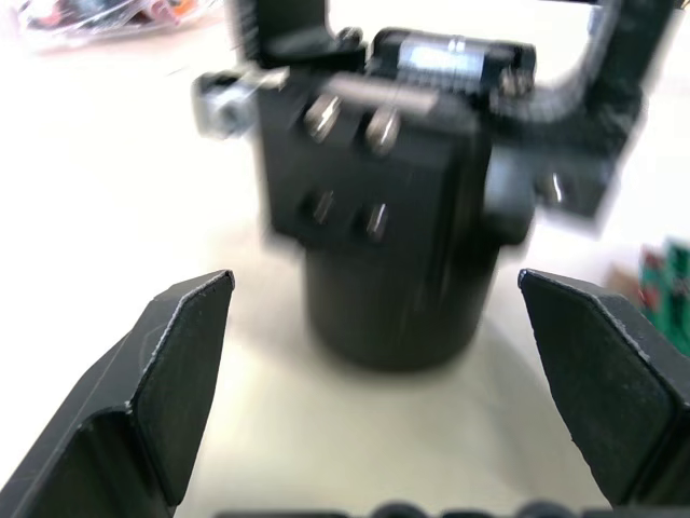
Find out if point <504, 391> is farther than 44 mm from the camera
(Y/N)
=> Y
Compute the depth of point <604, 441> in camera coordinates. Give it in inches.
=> 2.7 in
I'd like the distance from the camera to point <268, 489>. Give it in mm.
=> 84 mm
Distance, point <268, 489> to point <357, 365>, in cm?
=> 3.5 cm
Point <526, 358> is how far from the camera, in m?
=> 0.110 m
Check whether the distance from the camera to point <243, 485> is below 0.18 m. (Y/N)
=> Y
